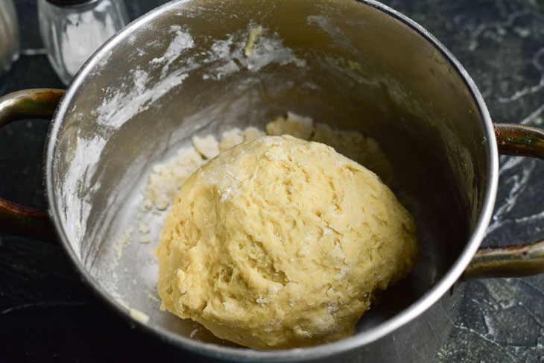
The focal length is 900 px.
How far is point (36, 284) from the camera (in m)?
0.543
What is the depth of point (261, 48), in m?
0.554
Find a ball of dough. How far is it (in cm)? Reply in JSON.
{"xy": [281, 245], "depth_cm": 48.8}
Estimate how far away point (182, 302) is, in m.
0.487
